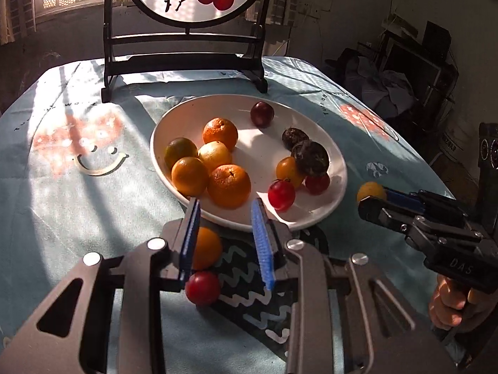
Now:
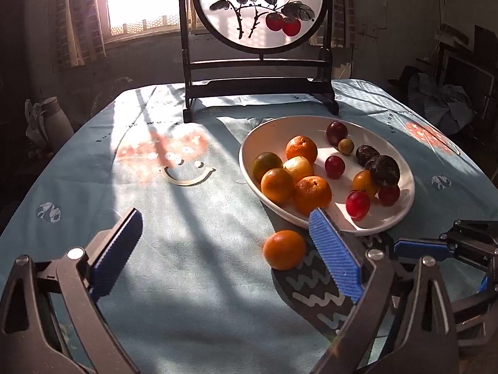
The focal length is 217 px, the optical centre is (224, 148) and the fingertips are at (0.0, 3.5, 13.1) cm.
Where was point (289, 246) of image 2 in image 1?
[206, 243]
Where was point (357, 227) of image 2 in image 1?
[282, 220]
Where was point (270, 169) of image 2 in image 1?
[182, 158]
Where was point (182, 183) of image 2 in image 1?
[94, 172]
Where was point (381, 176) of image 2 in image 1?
[307, 164]
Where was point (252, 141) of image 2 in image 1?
[167, 124]
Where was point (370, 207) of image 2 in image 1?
[295, 197]
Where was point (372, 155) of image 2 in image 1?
[299, 139]
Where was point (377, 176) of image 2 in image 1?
[303, 164]
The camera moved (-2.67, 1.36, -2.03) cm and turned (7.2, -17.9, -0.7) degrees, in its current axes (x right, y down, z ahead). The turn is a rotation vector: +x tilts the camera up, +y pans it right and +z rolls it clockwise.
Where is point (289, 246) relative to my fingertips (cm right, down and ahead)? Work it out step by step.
Match in image 1: (206, 243)
Lens distortion: too large to triangulate
Depth by eye ≈ 17.1 cm
Right of the camera ≈ 5.7 cm
Down from the camera ≈ 8.7 cm
Offset = (right, down, depth) - fingertips = (5.7, 8.7, 17.1) - (0.0, 3.5, 13.1) = (5.7, 5.2, 4.0) cm
Between the fingers? no
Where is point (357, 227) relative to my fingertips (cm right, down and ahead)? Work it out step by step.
Match in image 1: (282, 220)
Lens distortion: too large to triangulate
Depth by eye ≈ 19.6 cm
Right of the camera ≈ 14.8 cm
Down from the camera ≈ 8.8 cm
Offset = (right, down, depth) - fingertips = (14.8, 8.8, 19.6) - (0.0, 3.5, 13.1) = (14.8, 5.3, 6.5) cm
Between the fingers? no
